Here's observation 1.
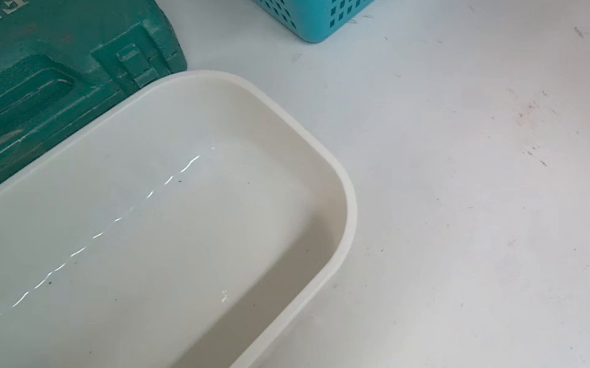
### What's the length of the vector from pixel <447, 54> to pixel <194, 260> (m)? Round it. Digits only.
0.26

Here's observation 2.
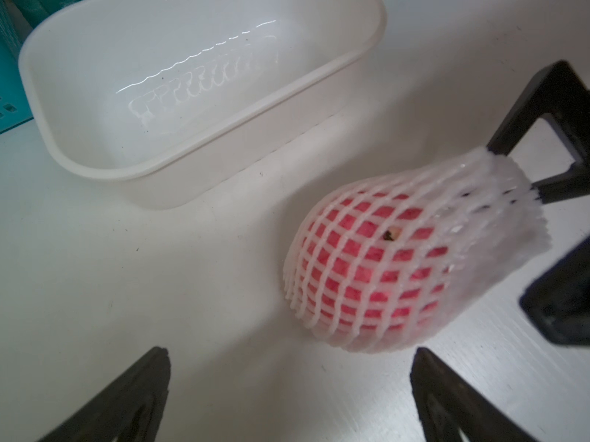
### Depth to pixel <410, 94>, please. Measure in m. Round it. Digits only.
0.24

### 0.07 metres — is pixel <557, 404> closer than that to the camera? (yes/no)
No.

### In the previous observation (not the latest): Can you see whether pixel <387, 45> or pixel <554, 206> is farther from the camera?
pixel <387, 45>

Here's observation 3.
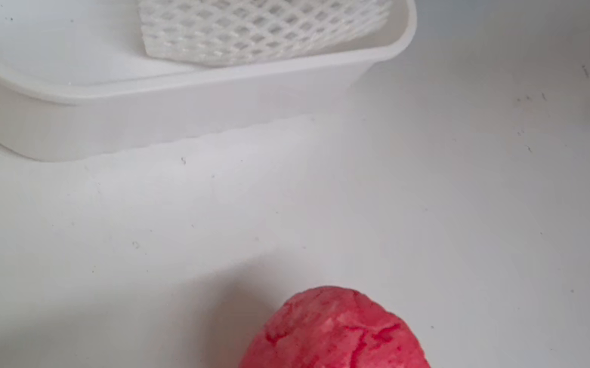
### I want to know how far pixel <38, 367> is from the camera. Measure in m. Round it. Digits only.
0.18

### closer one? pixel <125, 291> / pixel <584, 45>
pixel <125, 291>

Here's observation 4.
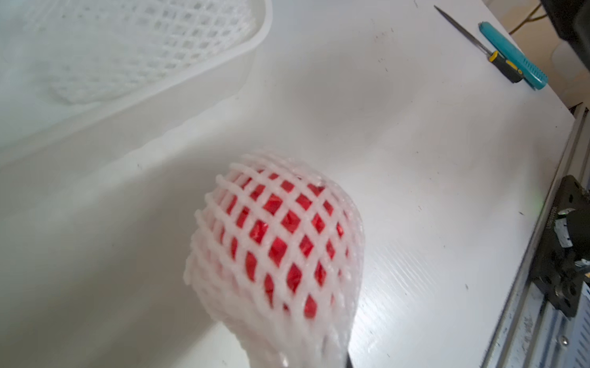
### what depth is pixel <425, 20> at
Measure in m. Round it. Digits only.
0.37

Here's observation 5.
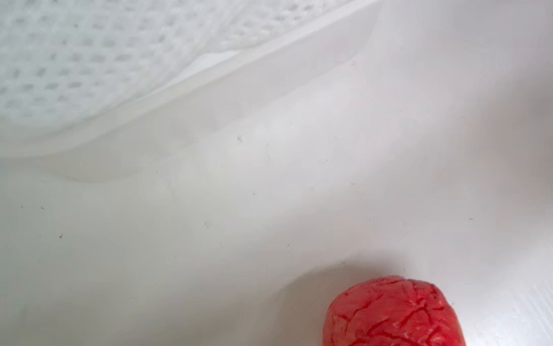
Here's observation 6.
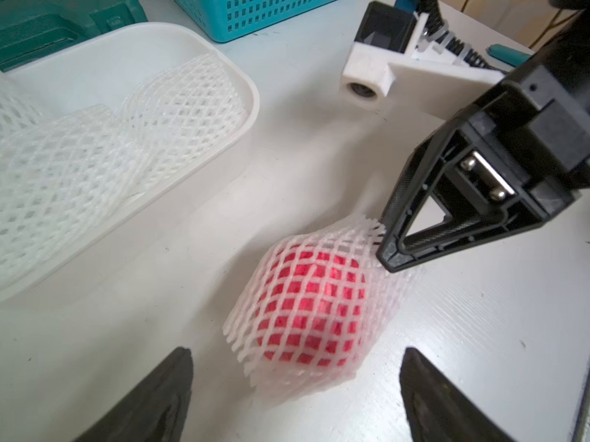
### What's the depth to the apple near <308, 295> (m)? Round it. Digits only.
0.14

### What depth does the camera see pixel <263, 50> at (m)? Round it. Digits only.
0.33

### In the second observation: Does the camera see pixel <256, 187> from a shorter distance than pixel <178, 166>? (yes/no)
No.

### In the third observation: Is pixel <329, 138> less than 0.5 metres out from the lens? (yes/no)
Yes.

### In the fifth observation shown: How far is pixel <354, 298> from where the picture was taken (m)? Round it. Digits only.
0.15

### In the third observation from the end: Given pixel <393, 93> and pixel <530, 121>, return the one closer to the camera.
pixel <393, 93>

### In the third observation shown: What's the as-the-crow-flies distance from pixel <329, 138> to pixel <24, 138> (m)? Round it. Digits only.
0.18

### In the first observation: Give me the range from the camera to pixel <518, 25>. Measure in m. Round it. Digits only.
0.35

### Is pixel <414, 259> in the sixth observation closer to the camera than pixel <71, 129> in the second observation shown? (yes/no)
Yes.

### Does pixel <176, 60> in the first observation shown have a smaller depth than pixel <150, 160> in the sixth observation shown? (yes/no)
No.

